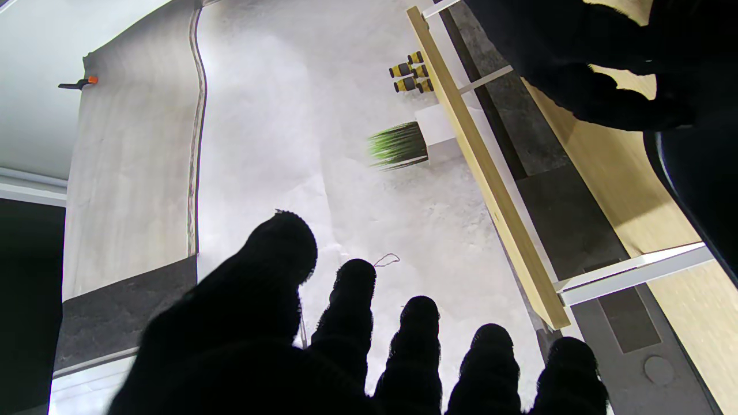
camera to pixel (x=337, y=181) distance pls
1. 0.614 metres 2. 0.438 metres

1

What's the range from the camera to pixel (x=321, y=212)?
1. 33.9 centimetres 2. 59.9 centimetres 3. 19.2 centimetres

2

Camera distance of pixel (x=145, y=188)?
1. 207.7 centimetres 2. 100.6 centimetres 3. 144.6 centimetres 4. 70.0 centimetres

4

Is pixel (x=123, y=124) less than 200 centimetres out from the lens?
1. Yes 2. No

1

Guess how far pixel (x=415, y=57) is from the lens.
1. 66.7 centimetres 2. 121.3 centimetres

1

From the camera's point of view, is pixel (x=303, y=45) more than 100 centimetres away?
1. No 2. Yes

1

